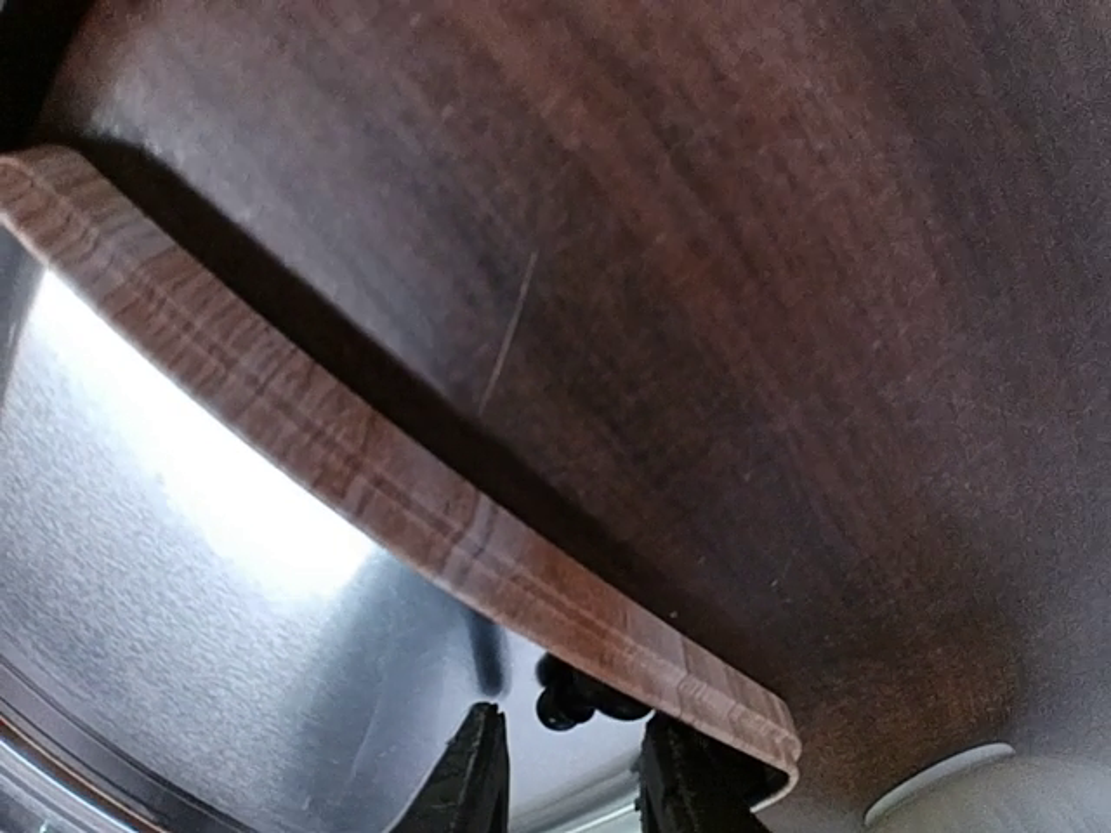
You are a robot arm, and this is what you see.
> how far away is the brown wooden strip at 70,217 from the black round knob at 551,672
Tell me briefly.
Straight line: 3.8 in.
